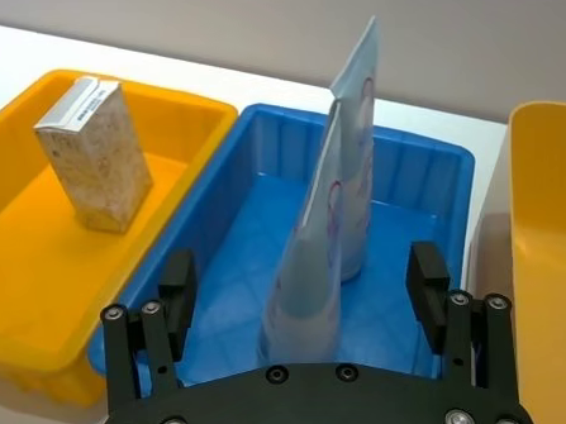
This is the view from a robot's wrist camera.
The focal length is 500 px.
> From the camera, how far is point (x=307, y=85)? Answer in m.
About 0.561m.
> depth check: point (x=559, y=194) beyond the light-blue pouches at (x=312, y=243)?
Yep.
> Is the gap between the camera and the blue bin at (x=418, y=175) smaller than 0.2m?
Nope.
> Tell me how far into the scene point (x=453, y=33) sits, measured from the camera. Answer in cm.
About 47.5cm.
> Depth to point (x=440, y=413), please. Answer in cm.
About 10.9cm.
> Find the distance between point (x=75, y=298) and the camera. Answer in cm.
About 34.7cm.
